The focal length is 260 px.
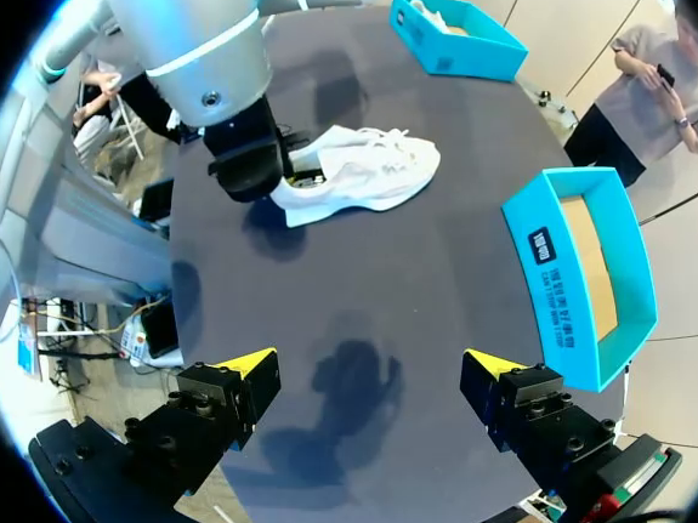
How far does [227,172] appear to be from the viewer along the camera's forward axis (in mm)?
226

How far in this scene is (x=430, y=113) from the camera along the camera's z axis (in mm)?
478

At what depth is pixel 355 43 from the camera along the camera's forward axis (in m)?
0.55

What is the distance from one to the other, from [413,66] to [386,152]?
419 millimetres

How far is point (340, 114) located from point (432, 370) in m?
0.52

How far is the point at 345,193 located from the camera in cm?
35.7

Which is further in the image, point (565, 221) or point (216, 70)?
point (565, 221)

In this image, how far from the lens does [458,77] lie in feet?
1.69

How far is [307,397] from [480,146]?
58.6 cm

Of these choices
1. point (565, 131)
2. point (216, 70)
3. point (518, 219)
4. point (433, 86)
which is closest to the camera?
point (216, 70)

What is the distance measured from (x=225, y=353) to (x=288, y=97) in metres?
0.55

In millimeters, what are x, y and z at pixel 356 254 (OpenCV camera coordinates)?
(12, -12, 407)

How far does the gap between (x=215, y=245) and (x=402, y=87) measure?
534 mm

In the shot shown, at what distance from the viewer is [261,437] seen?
13.30 inches

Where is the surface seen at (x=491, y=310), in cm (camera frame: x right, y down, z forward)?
(24.0, 8.4, 38.2)

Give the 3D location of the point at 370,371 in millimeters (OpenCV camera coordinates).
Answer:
(31, 169, 364)

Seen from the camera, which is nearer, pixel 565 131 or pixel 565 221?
pixel 565 221

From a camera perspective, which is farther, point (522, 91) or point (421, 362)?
point (522, 91)

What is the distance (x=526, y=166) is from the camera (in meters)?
0.45

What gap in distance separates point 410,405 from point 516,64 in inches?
34.98

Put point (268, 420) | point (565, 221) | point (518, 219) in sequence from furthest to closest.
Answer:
point (518, 219) → point (268, 420) → point (565, 221)

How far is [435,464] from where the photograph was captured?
321 millimetres

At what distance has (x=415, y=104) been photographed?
48.3 cm
